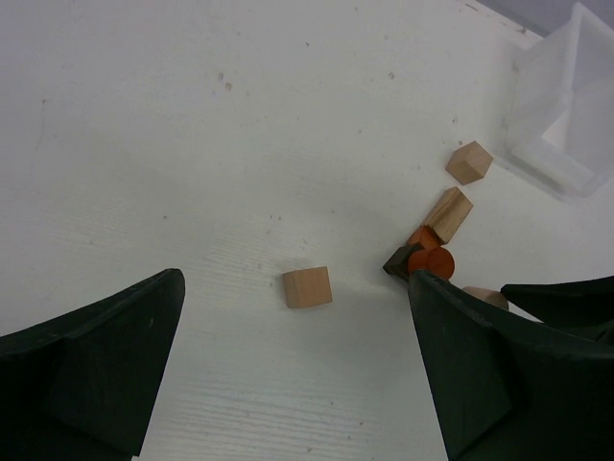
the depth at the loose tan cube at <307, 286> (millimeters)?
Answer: 301 millimeters
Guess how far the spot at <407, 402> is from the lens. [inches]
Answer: 14 inches
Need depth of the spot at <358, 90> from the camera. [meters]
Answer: 0.39 meters
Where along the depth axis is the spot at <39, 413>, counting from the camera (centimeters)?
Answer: 7 centimeters
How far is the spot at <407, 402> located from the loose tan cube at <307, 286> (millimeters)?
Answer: 155 millimeters
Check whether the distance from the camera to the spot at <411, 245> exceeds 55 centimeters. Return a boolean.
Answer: False
